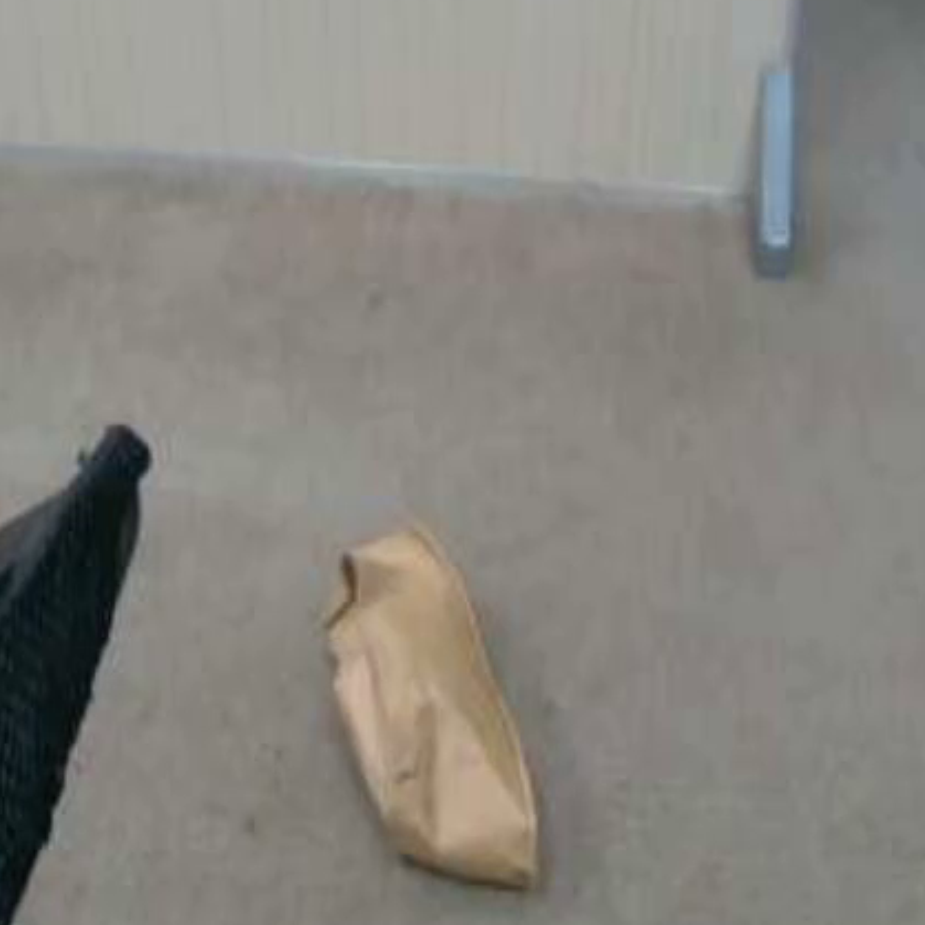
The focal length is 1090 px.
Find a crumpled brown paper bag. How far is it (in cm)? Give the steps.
Position in the image: (432, 731)
Endpoints: (351, 749), (505, 693)
Apparent size = sqrt((505 - 351)^2 + (749 - 693)^2) = 164 px
Physical size ≈ 8.4 cm
Depth = focal length * physical size / apparent size = 1090 * 8.4 / 164 = 55.8 cm
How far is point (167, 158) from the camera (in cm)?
115.2
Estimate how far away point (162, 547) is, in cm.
73.6
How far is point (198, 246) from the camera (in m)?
1.028
